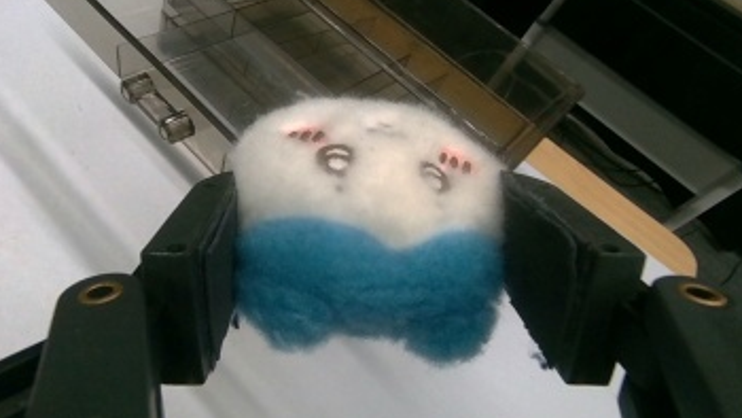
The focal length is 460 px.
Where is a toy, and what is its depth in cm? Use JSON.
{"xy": [367, 225], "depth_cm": 7.4}
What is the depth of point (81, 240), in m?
0.222
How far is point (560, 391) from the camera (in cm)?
26.3
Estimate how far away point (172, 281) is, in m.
0.068
